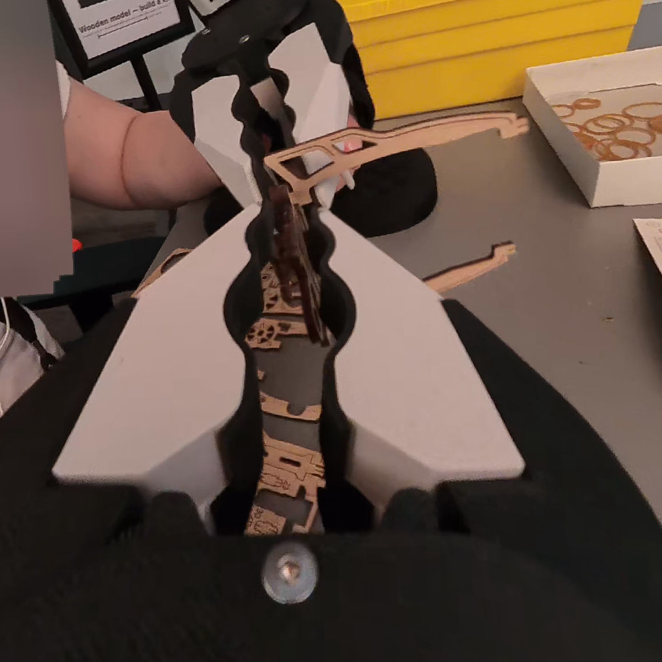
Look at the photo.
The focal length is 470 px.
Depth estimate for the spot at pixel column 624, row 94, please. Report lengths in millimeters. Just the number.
404

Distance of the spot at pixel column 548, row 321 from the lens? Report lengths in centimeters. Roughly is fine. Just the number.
25

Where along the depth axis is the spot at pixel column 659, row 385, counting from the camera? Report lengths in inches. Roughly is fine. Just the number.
9

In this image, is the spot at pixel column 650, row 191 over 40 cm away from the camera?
no

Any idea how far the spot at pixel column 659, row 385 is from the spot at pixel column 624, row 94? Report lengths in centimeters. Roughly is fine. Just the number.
32

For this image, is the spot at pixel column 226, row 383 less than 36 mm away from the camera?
no

